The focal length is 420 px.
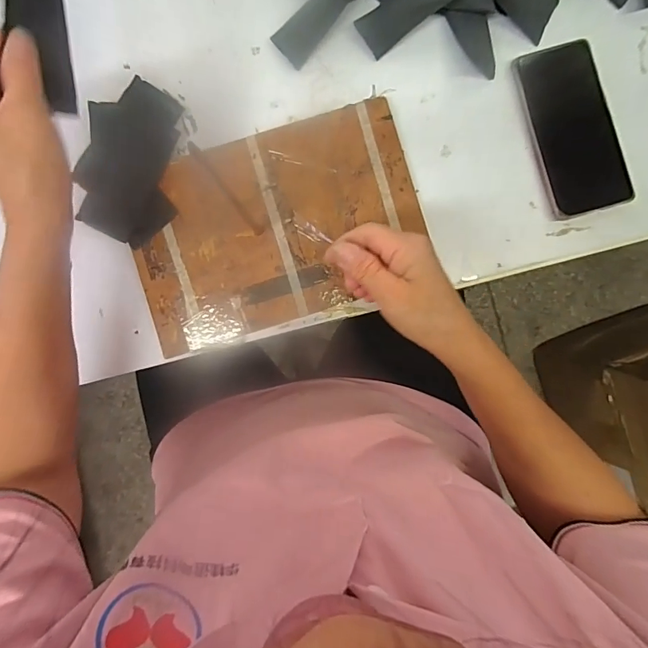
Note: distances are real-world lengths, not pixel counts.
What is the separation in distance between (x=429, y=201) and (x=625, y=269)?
118.0 cm

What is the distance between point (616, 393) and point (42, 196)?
1.098 meters

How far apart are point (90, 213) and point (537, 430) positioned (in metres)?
0.415

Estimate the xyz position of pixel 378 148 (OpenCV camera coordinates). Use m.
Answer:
(0.051, -0.169, 0.386)

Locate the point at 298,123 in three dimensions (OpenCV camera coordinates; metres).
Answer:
(-0.025, -0.193, 0.380)

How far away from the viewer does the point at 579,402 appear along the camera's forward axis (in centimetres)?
110.6

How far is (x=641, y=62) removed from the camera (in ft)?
1.344

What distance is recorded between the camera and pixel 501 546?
254mm

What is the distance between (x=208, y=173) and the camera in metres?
0.379

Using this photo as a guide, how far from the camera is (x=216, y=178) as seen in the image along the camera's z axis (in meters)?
0.379

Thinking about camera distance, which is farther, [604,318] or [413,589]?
[604,318]

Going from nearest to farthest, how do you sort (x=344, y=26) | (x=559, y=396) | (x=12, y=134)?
(x=12, y=134)
(x=344, y=26)
(x=559, y=396)

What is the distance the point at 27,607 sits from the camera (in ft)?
0.668

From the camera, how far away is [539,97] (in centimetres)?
40.0

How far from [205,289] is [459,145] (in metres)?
0.285

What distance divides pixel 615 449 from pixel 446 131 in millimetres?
952

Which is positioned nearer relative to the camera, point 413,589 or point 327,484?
point 413,589

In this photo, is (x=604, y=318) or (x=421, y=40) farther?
(x=604, y=318)

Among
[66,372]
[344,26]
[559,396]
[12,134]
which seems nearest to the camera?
[12,134]

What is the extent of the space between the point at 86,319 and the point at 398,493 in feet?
1.044

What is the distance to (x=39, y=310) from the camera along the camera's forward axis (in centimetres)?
26.9

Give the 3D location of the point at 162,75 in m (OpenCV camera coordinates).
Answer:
(-0.159, -0.246, 0.376)

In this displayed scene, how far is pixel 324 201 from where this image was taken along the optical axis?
0.388 m
